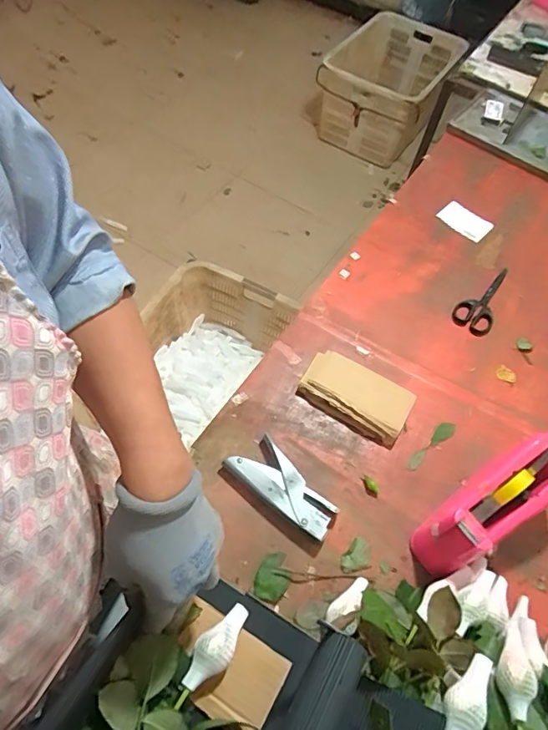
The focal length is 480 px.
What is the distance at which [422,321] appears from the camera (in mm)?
779

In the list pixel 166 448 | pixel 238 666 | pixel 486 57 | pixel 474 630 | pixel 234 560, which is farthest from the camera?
pixel 486 57

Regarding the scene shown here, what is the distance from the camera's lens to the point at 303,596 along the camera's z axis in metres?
0.553

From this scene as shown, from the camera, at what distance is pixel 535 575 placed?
1.935ft

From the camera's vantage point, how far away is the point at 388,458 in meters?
0.654

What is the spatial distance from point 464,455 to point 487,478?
98mm

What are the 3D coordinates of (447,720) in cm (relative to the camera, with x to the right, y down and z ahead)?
(14.5, 29.6, 39.7)

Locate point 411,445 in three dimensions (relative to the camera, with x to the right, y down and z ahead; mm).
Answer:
(193, 113, 669)

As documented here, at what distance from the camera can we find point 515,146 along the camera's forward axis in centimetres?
103.6

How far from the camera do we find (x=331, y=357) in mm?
710

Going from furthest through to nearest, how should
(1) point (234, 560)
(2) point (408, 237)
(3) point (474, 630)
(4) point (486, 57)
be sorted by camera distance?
(4) point (486, 57) > (2) point (408, 237) > (1) point (234, 560) > (3) point (474, 630)

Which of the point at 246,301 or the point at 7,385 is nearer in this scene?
the point at 7,385

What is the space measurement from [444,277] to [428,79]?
6.004 feet

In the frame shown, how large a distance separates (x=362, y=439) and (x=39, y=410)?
47.7 cm

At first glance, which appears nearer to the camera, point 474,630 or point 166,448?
point 166,448

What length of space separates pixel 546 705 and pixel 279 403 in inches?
17.20

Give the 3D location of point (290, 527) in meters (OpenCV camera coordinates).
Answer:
(0.020, 0.203, 0.596)

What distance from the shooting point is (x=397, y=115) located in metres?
1.861

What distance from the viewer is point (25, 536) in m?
0.262

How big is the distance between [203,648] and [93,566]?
0.447 ft

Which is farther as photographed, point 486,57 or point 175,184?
point 175,184

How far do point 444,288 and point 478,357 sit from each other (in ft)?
0.457

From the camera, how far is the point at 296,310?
1.338 meters
